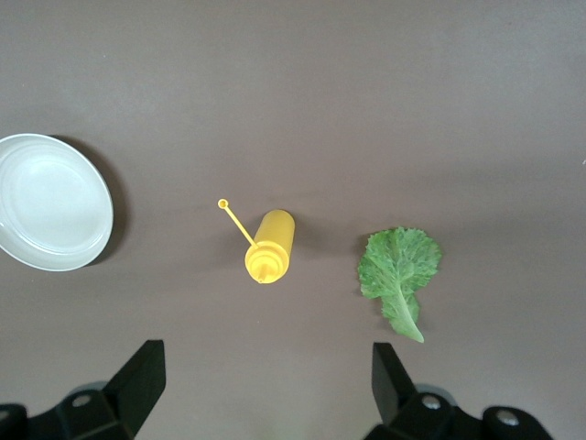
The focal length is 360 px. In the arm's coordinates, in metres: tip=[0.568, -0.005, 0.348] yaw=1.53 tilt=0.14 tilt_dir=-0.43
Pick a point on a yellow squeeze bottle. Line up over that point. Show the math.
Yellow squeeze bottle: at (270, 246)
Where the gripper would land: (298, 203)
Offset right in the image ~ -0.024 m
Offset up in the image ~ -0.018 m
Image right, in the arm's axes = (cos(yaw), sin(yaw)) = (cos(1.53), sin(1.53)) = (0.041, 0.999)
Image up, in the arm's axes = (-sin(yaw), cos(yaw)) = (-0.999, 0.041)
Move = offset right * image right + offset up * image up = -0.024 * (0.041, 0.999) + (-0.018) * (-0.999, 0.041) = (0.017, -0.025) m
Goal = tip + move = (0.568, -0.005) + (0.017, -0.025) = (0.585, -0.030) m
Length of the move = sqrt(0.017**2 + (-0.025)**2) = 0.030 m
Lined up to begin with (within 0.02 m)? 0.030 >= 0.02, so no
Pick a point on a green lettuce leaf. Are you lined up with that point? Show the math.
Green lettuce leaf: at (398, 276)
Where the gripper would land: (298, 203)
Offset right in the image ~ 0.140 m
Offset up in the image ~ -0.101 m
Image right, in the arm's axes = (cos(yaw), sin(yaw)) = (cos(1.53), sin(1.53)) = (0.041, 0.999)
Image up, in the arm's axes = (-sin(yaw), cos(yaw)) = (-0.999, 0.041)
Move = offset right * image right + offset up * image up = 0.140 * (0.041, 0.999) + (-0.101) * (-0.999, 0.041) = (0.107, 0.136) m
Goal = tip + move = (0.568, -0.005) + (0.107, 0.136) = (0.675, 0.131) m
Length of the move = sqrt(0.107**2 + 0.136**2) = 0.173 m
Lined up (within 0.02 m)? 0.173 >= 0.02, so no
